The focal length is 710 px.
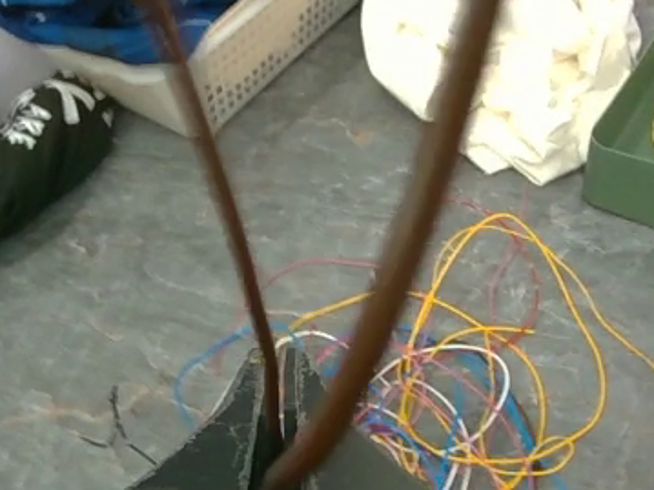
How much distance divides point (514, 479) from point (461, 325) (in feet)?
0.345

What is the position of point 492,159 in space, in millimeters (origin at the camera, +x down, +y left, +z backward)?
(-63, -122, -533)

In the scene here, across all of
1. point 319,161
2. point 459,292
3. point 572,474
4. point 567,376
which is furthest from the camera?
point 319,161

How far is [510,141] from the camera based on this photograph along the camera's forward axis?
1.714 feet

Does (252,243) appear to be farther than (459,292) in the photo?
Yes

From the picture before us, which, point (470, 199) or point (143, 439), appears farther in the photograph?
point (470, 199)

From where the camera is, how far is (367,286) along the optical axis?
493 mm

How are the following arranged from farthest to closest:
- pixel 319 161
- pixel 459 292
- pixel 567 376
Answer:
1. pixel 319 161
2. pixel 459 292
3. pixel 567 376

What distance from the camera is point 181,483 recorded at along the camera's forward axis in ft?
0.262

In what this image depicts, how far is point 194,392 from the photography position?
0.462m

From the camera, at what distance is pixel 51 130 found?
563 millimetres

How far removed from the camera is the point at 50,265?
0.554 meters

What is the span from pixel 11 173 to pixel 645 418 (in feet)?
1.548

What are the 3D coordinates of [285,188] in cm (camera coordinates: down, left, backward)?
(-4.4, 3.3, -56.4)

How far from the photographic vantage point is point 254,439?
9.5 cm

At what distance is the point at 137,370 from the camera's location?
48.0 centimetres

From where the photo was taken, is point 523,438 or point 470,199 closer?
point 523,438

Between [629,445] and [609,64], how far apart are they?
0.286m

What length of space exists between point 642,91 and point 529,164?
106 mm

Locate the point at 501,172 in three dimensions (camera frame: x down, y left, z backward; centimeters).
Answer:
(-5.4, -12.9, -53.8)

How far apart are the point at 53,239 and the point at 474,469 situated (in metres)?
0.373

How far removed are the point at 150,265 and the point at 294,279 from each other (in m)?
0.115

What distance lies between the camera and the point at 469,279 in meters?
0.485
